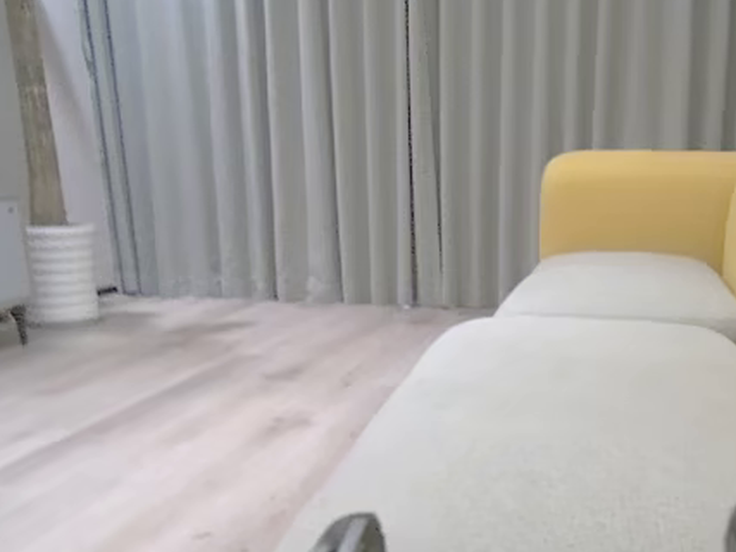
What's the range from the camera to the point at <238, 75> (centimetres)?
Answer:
About 402.2 cm.
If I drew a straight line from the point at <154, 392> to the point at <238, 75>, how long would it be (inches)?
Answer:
About 74.5 in.
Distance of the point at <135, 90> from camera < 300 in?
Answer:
Yes.
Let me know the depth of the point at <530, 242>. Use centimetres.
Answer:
About 375.1 cm.
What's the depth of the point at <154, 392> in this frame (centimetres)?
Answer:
About 252.0 cm.
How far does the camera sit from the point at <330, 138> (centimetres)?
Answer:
About 394.6 cm.
